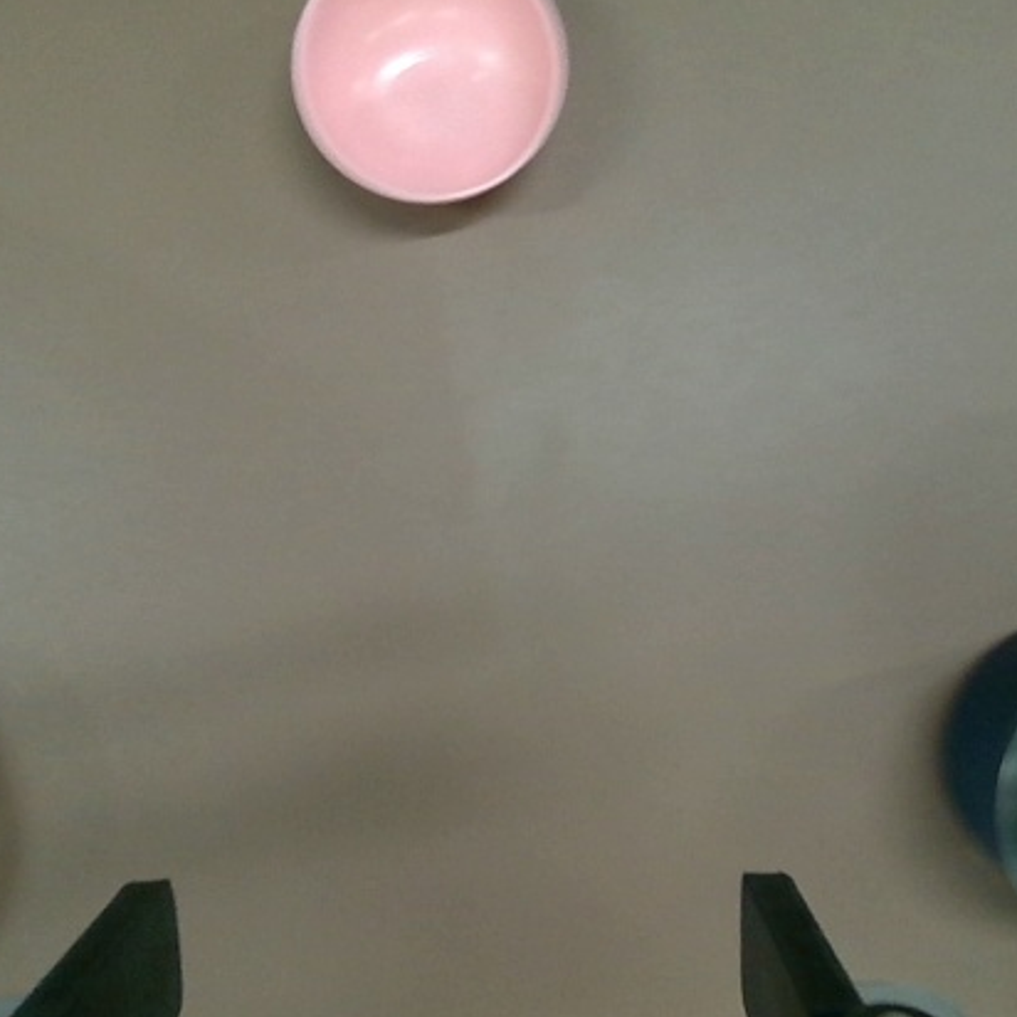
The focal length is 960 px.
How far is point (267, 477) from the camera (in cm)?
54.4
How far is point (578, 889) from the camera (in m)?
0.557
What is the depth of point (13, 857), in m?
0.556
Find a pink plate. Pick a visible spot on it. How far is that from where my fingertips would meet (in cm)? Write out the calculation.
Where the fingertips would meet: pixel (461, 894), depth ≈ 16.4 cm
Pink plate: pixel (428, 50), depth ≈ 51.7 cm
Forward = object depth - fingertip depth = 51.7 - 16.4 = 35.3 cm
Right of the fingertips ≈ -4.2 cm
Down from the fingertips ≈ -33.0 cm
Distance = sqrt(forward^2 + right^2 + down^2) = sqrt(35.3^2 + (-4.2)^2 + (-33.0)^2) = 48.5 cm
